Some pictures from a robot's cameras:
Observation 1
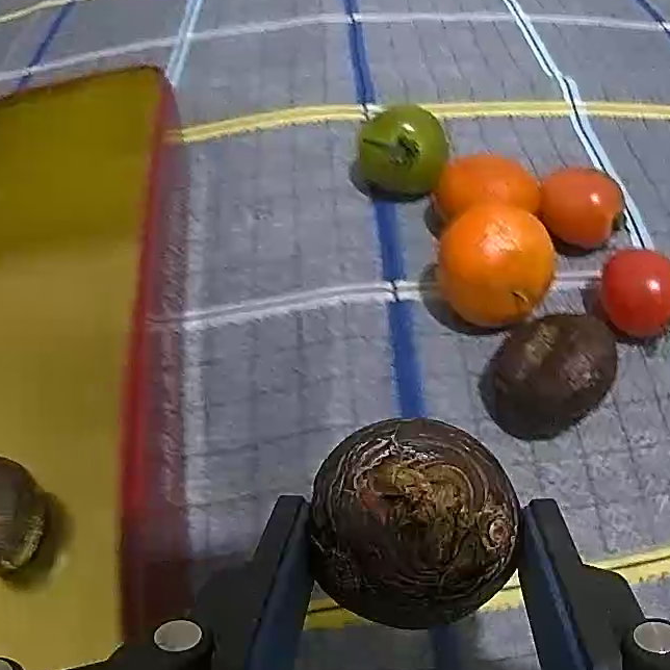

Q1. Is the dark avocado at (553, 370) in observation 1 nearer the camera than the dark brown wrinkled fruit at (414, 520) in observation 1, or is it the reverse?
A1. the dark brown wrinkled fruit

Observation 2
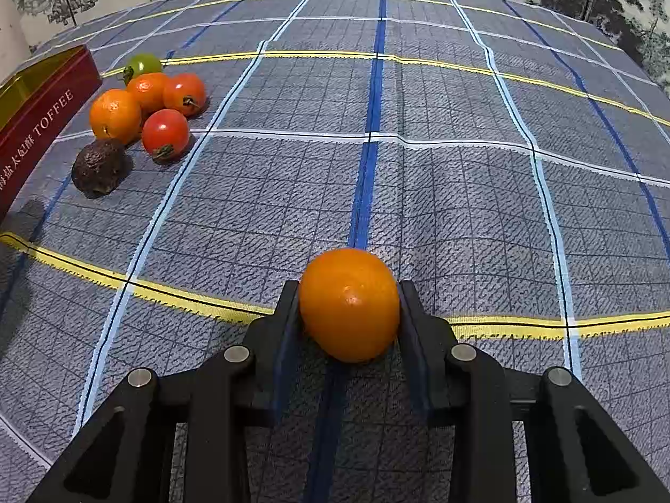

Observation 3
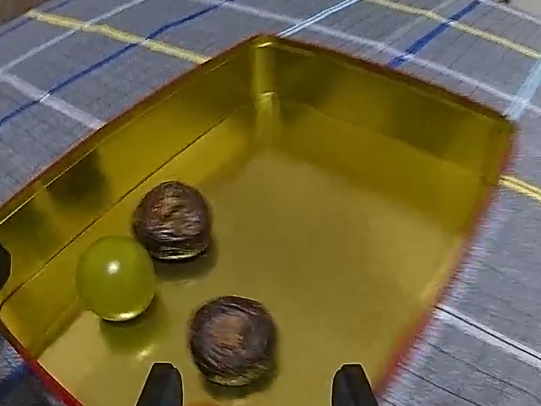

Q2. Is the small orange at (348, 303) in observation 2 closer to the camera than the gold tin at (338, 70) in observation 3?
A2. yes

